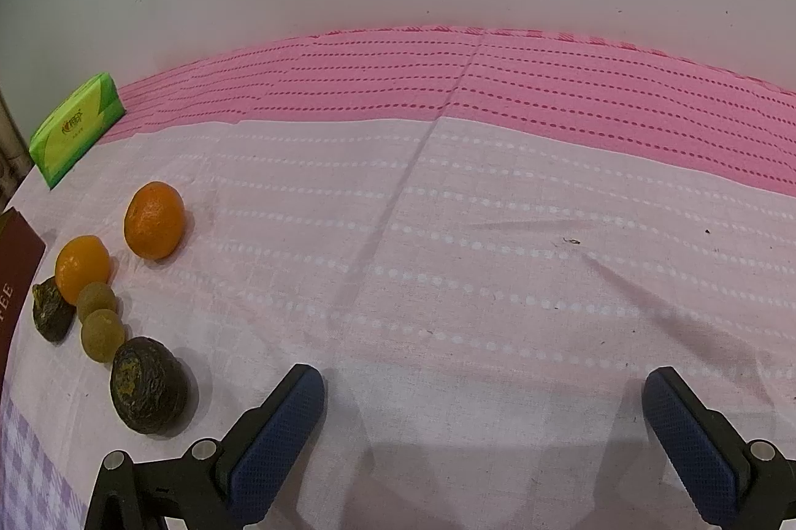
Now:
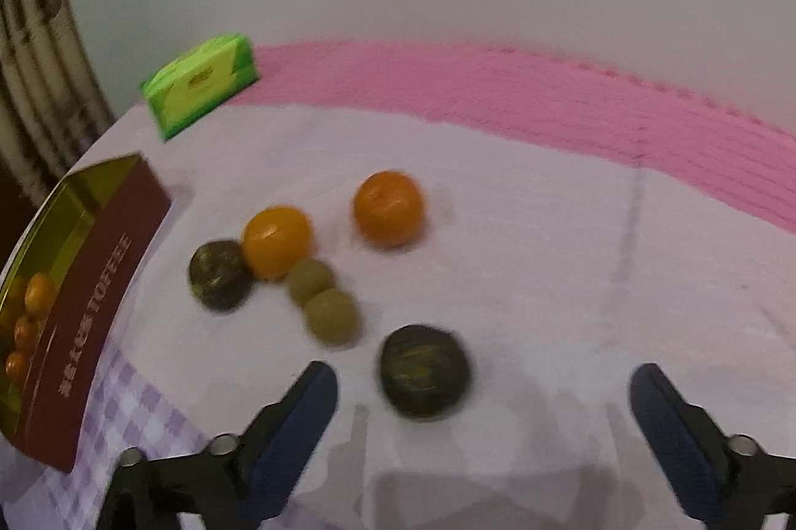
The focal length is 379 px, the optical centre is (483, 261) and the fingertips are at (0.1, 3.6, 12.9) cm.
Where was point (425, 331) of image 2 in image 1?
[139, 343]
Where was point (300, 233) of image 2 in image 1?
[98, 260]
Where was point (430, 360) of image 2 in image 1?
[135, 374]
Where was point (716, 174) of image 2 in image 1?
[554, 108]
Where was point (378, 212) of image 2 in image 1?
[136, 229]
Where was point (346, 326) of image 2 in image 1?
[107, 345]
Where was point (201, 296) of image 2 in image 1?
[40, 331]
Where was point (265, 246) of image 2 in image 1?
[66, 277]
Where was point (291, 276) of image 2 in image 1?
[78, 303]
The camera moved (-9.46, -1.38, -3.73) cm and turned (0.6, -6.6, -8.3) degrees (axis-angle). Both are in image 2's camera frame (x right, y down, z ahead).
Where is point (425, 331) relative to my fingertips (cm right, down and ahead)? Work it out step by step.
Same point in image 1: (139, 343)
Lens distortion: too large to triangulate
Depth by eye: about 14.0 cm
Right of the camera = (x - centre x) * depth / focal length = (425 - 483) * 14.0 / 379 = -2.1 cm
Down from the camera = (y - centre y) * depth / focal length = (331 - 261) * 14.0 / 379 = 2.6 cm
From the fingertips = (right, down, depth) - fingertips = (-2.1, 2.6, 14.0) - (0.1, 3.6, 12.9) = (-2.2, -1.0, 1.1) cm
Between the fingers? maybe
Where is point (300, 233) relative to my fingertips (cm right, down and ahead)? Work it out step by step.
Same point in image 1: (98, 260)
Lens distortion: too large to triangulate
Depth by eye: about 17.4 cm
Right of the camera: about -9.2 cm
Down from the camera: about -1.4 cm
From the fingertips = (right, down, depth) - fingertips = (-9.2, -1.4, 17.4) - (0.1, 3.6, 12.9) = (-9.3, -5.0, 4.5) cm
Between the fingers? no
